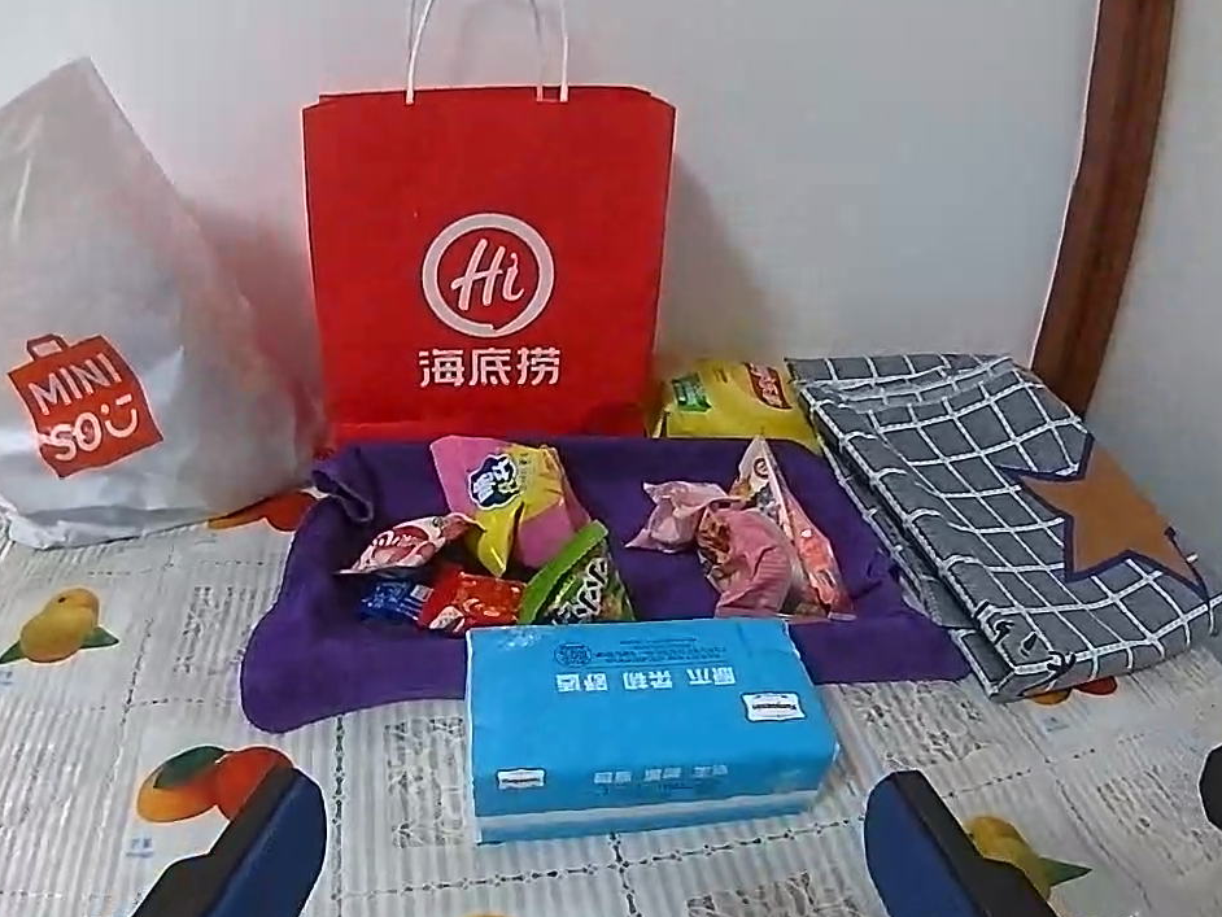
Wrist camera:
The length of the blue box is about 15.3cm.
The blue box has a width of 9.2cm.
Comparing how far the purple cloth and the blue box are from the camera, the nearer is the blue box.
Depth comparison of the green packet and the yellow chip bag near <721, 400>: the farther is the yellow chip bag.
